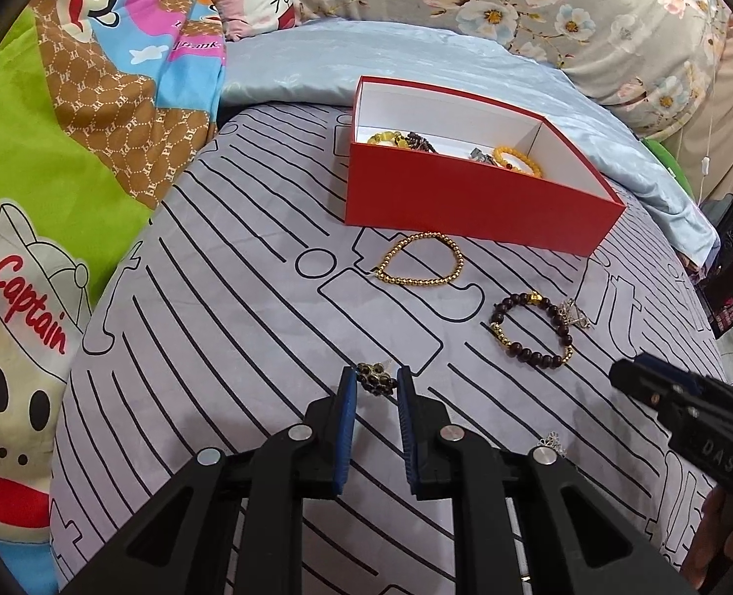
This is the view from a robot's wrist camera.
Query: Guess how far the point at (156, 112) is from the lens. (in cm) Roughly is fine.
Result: 27cm
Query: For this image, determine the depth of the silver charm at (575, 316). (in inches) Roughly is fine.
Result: 7in
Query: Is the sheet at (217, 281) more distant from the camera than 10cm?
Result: Yes
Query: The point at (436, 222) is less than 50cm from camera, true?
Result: Yes
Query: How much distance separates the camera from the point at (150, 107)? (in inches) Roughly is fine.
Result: 10in
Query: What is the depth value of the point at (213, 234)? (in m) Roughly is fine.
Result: 0.19m
